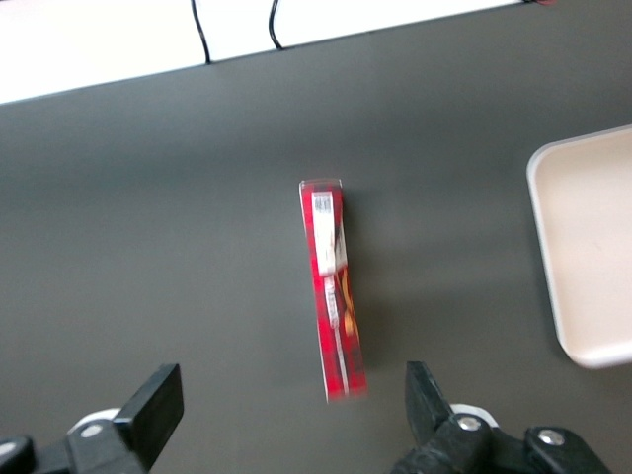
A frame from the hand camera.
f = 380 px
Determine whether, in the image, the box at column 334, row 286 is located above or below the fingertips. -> Above.
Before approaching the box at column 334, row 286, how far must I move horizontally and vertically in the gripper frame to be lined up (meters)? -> right 0.028; down 0.025
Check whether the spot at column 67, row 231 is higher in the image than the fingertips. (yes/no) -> Yes.
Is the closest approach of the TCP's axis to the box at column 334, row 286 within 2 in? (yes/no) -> Yes.
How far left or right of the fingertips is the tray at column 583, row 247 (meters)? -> right 0.331
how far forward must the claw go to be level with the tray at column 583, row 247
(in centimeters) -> 29.5
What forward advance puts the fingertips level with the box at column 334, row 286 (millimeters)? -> 204
